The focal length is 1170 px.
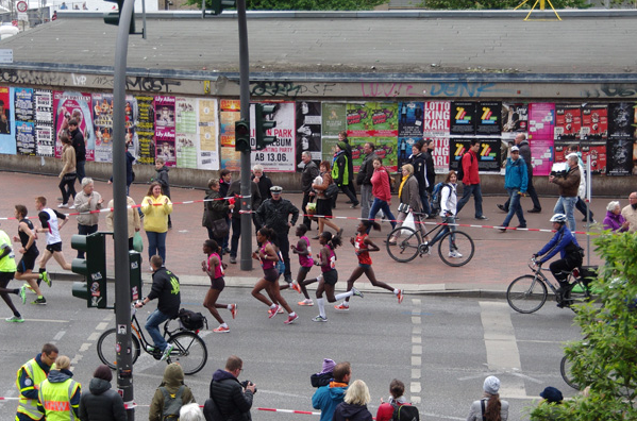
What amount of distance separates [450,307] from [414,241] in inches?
122

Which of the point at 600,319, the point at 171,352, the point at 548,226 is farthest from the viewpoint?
the point at 548,226

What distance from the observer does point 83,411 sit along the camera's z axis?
11642 mm

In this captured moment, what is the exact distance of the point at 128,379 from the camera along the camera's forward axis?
12237mm

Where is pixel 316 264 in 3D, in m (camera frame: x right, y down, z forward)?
(-0.03, 0.86, 18.72)

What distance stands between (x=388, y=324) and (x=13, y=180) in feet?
48.4

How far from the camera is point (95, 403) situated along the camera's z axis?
11.6 metres

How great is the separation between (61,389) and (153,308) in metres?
6.77

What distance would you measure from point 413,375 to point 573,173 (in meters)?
8.07

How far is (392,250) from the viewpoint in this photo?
22505 mm

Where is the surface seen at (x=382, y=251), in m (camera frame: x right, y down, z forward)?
(1.25, 0.80, 22.87)

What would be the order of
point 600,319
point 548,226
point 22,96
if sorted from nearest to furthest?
point 600,319, point 548,226, point 22,96

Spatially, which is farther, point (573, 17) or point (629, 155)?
point (573, 17)

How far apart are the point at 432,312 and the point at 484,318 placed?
900mm

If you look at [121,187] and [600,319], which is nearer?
[600,319]

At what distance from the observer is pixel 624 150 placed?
27.4 meters

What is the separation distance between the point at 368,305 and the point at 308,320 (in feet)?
4.68

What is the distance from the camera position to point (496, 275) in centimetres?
2116

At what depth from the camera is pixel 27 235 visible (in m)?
18.7

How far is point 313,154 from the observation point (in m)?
28.0

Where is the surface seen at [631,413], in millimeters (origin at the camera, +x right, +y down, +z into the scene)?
(2083, 1351, 7810)

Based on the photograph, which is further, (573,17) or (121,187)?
(573,17)

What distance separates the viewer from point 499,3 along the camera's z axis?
46.0 meters
